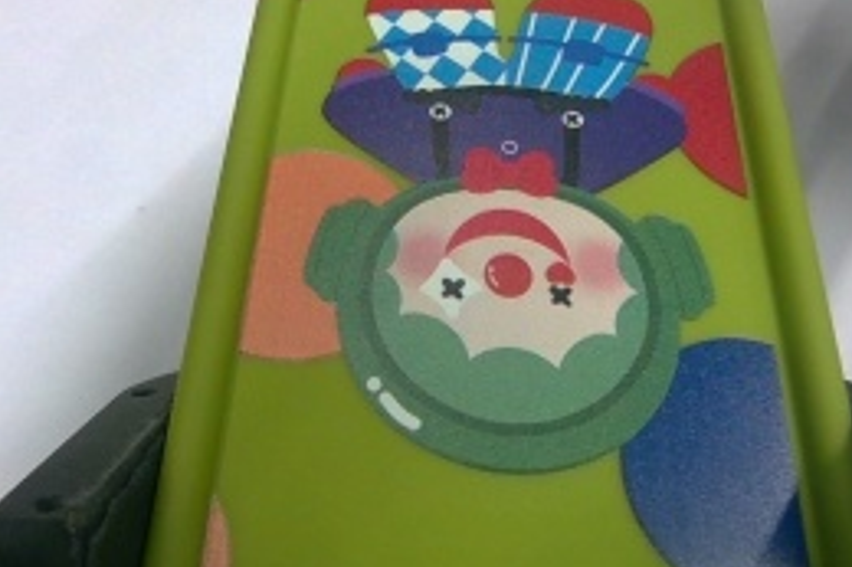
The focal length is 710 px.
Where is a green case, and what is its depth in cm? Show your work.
Location: (512, 548)
Edges: (185, 363), (837, 363)
Apparent size = 837 - 185 = 652 px
Physical size ≈ 6.8 cm
Distance from the camera = focal length * physical size / apparent size = 710 * 6.8 / 652 = 7.4 cm
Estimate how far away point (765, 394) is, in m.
0.074
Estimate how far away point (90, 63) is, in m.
0.194
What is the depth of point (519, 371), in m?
0.074
